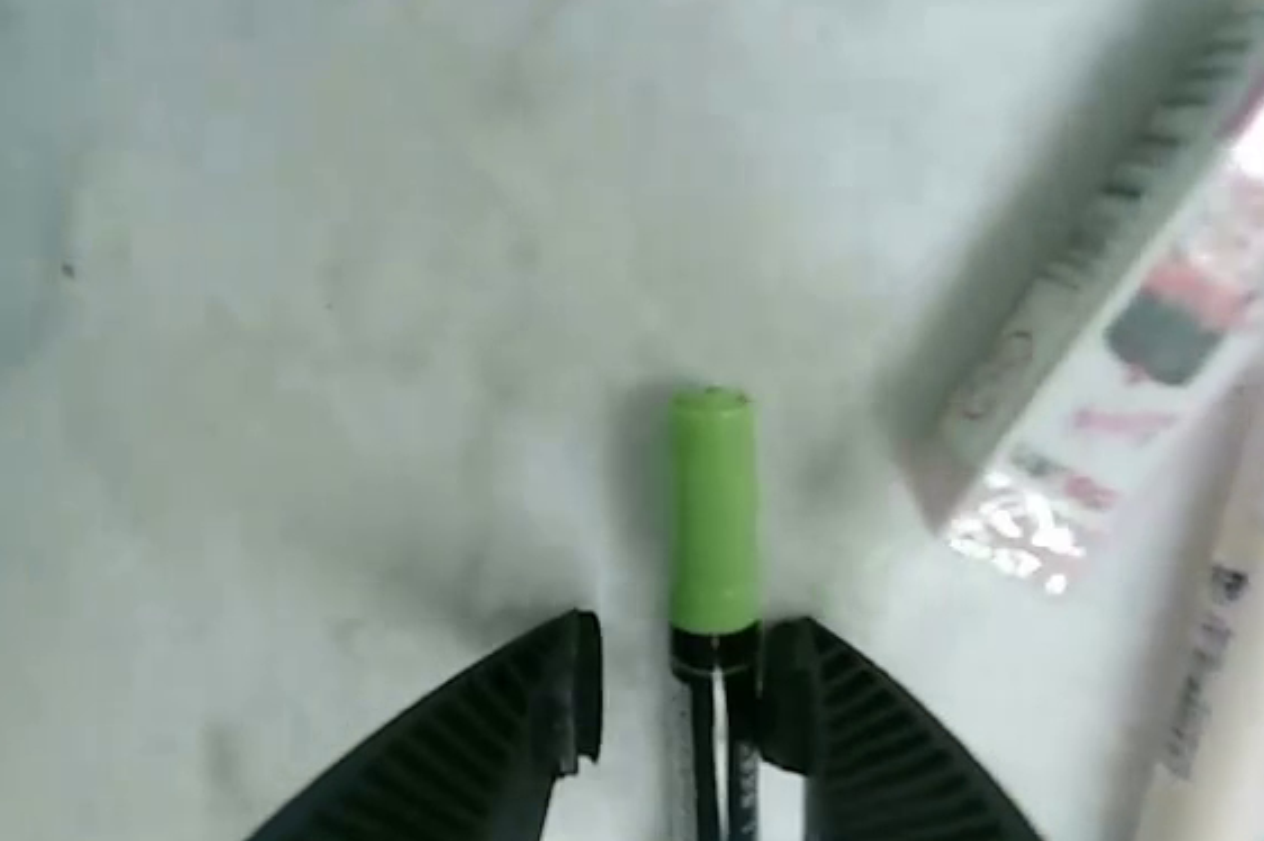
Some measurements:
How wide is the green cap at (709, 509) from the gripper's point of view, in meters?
Approx. 0.010 m

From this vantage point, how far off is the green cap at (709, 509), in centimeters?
Approx. 12.2 cm

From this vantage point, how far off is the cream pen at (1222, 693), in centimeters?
Approx. 12.8 cm

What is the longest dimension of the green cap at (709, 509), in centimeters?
Approx. 3.2 cm

